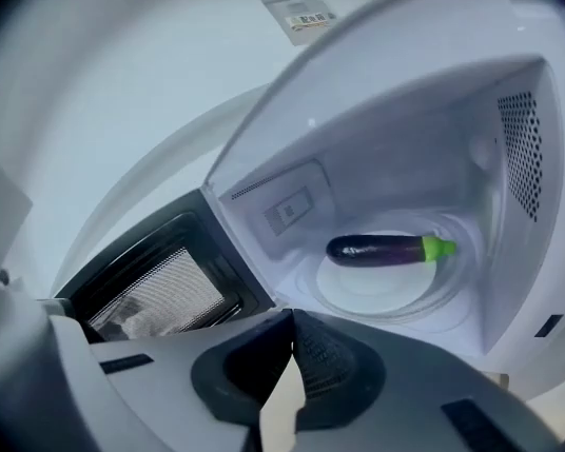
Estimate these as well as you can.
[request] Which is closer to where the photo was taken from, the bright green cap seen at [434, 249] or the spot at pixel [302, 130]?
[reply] The closer one is the spot at pixel [302, 130].
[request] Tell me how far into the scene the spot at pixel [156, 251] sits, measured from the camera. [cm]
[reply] That's 19.1 centimetres.
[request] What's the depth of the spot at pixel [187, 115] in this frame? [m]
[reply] It's roughly 0.734 metres from the lens.
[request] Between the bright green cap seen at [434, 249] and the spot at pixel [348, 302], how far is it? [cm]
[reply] Straight line: 13.1 centimetres.
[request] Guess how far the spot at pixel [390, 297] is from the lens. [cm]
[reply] About 14.7 centimetres from the camera.
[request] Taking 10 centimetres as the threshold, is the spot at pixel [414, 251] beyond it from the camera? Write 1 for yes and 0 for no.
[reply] 1
